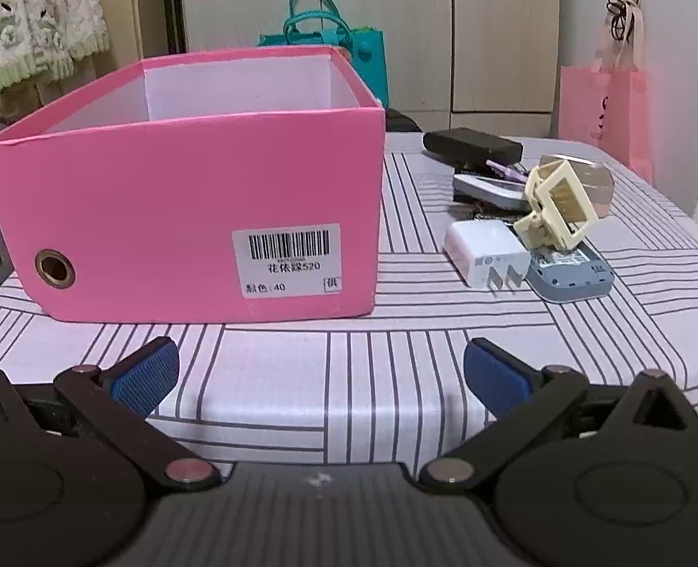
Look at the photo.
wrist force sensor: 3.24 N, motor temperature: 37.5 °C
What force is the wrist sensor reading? 3.24 N
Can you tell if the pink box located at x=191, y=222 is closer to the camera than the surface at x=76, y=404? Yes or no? no
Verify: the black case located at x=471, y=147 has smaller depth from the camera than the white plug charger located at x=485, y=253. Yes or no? no
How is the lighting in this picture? Bright and fairly even
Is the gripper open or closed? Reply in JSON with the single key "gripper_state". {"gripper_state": "open"}
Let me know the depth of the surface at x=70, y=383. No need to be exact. approximately 0.08 m
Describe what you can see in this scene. An open pink box with a barcode label stands on a table covered in a white cloth with dark line patterns. To its right is a small pile of items, including a white plug charger, a black rectangular object and a cream plastic piece. Behind the table are a teal handbag, a pink bag and pale cabinet doors.
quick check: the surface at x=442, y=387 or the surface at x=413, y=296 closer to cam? the surface at x=442, y=387
